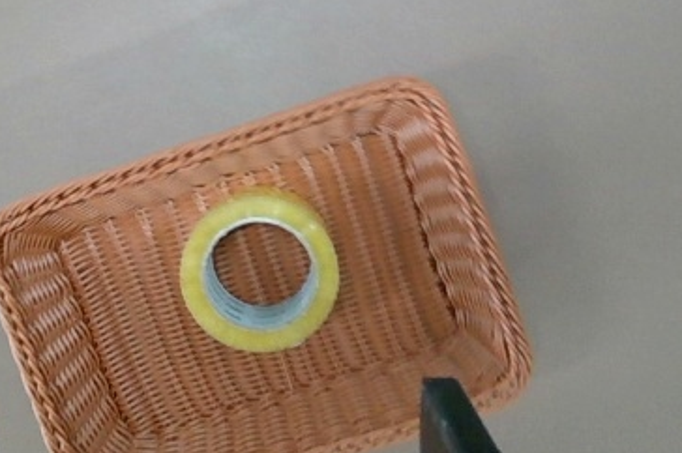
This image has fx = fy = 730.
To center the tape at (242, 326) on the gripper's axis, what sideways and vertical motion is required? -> 0.001 meters to the right, 0.116 meters down
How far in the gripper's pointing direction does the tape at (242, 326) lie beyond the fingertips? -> 0.345 meters
